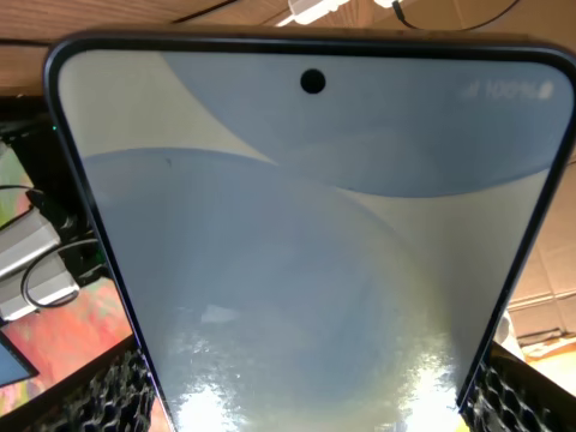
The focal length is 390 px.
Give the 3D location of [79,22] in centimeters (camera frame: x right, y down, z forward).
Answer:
(-18.2, -17.0, 35.5)

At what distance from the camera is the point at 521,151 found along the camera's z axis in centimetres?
5.6

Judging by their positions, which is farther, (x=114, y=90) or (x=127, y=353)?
(x=127, y=353)

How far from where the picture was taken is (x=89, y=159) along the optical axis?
65 mm

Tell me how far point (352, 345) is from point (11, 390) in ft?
5.967

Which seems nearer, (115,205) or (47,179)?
(115,205)

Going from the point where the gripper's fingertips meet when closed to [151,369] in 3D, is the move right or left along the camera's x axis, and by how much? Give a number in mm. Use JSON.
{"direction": "left", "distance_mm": 37}

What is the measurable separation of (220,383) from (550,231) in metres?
0.985

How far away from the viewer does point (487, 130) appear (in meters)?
0.055

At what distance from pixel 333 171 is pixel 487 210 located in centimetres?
2.7

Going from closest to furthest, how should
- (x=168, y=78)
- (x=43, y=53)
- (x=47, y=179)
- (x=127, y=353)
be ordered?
(x=168, y=78)
(x=127, y=353)
(x=43, y=53)
(x=47, y=179)

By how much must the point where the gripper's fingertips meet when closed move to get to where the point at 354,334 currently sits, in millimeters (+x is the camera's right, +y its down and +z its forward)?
(7, -10, -16)

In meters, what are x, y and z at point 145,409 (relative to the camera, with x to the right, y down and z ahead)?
(-0.031, 0.043, 0.088)

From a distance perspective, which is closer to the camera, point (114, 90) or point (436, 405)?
point (114, 90)

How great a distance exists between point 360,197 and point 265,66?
0.025 m

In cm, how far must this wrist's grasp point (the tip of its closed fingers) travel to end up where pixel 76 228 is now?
43.4

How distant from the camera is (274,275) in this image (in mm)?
73

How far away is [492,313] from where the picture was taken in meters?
0.073

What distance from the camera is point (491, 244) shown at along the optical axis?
0.065m

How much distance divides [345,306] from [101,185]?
0.048 metres

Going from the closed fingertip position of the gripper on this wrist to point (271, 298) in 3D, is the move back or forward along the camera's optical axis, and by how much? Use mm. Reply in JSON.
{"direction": "back", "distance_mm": 19}

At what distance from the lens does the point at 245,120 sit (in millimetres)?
58

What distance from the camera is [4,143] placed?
455 millimetres

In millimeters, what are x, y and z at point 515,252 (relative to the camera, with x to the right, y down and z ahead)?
(40, 6, 65)

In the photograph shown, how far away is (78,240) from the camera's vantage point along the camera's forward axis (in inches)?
18.02

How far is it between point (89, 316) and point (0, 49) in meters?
1.129

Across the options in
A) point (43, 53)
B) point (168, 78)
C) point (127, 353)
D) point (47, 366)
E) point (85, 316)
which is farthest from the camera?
point (47, 366)
